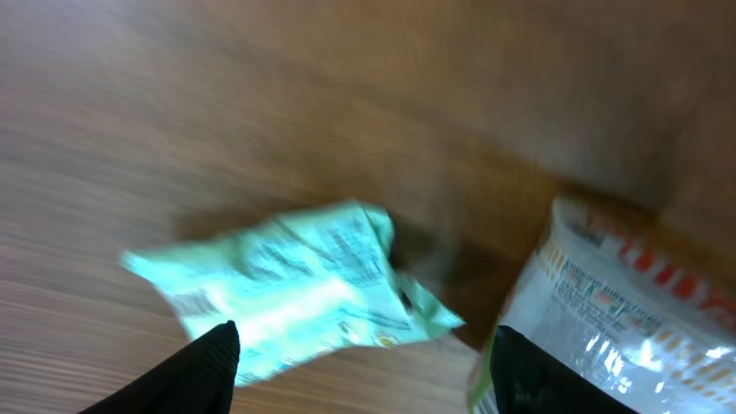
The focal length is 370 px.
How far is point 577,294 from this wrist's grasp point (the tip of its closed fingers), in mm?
75

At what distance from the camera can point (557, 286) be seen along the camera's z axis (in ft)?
0.421

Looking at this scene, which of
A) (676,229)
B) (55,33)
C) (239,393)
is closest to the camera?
(55,33)

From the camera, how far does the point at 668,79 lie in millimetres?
155

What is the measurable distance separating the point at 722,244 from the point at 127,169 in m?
0.289

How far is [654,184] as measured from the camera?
174 mm

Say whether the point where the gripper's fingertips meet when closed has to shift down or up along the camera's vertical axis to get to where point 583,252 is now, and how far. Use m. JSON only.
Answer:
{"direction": "up", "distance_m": 0.020}

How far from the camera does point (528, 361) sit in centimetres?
7.4

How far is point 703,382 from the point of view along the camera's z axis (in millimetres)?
102

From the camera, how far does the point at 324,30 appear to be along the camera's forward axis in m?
0.143

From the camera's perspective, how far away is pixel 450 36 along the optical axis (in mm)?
145

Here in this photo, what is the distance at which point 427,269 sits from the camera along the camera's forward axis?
7.31 inches

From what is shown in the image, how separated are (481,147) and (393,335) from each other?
0.306 feet

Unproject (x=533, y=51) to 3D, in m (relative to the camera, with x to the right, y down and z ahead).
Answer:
(0.068, -0.062, 0.149)

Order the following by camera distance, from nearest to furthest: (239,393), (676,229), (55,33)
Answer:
(55,33) < (676,229) < (239,393)

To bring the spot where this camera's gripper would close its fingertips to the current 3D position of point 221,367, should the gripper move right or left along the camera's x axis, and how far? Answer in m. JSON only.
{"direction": "left", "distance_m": 0.032}

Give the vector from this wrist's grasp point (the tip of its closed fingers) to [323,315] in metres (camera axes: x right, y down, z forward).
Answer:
(-0.018, 0.014, 0.070)

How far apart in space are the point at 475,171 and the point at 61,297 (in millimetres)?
209

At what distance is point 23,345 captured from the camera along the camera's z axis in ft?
0.632

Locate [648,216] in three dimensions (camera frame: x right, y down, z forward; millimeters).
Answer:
(138, 5, 180)

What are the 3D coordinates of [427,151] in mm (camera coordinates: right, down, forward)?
(27, -24, 163)

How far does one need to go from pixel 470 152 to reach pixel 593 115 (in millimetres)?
55

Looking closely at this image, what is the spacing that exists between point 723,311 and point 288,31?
6.47 inches

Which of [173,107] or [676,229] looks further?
[676,229]

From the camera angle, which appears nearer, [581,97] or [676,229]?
[581,97]

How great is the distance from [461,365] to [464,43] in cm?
16.9
